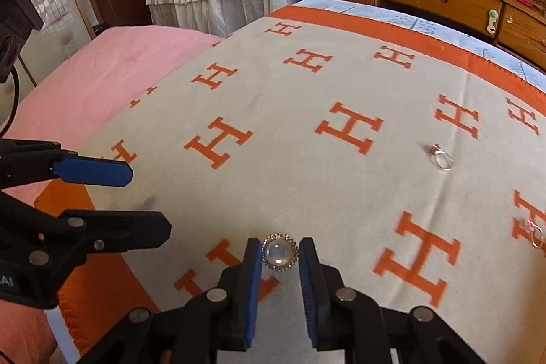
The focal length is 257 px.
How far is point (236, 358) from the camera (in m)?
0.110
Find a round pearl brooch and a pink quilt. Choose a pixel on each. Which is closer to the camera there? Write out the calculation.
Round pearl brooch: pixel (279, 252), depth: about 13.1 cm
Pink quilt: pixel (111, 79), depth: about 66.4 cm
Depths: 13.1 < 66.4
Closer to the camera: round pearl brooch
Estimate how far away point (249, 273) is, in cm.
9.0
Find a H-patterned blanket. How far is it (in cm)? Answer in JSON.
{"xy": [321, 183], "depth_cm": 16.9}
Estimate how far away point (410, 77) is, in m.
0.234
